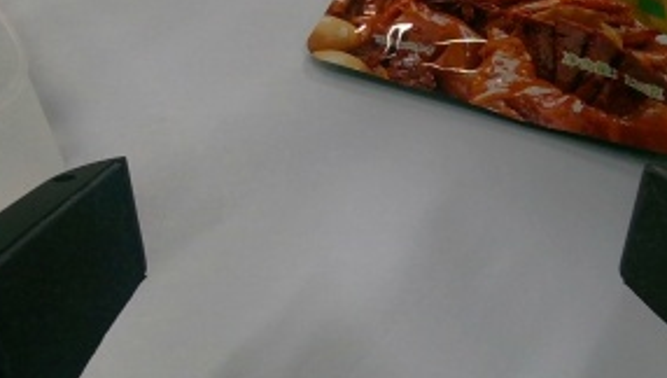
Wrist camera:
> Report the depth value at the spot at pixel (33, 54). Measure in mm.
It's roughly 201 millimeters from the lens.
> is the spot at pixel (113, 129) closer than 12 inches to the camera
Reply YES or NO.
YES
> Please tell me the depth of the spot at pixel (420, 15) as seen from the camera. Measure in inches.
It's about 8.5 inches away.
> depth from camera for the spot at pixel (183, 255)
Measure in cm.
Maybe 15.4 centimeters.
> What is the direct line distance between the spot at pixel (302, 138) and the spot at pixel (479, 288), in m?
Estimated: 0.080 meters.
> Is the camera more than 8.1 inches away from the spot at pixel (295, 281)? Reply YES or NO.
NO
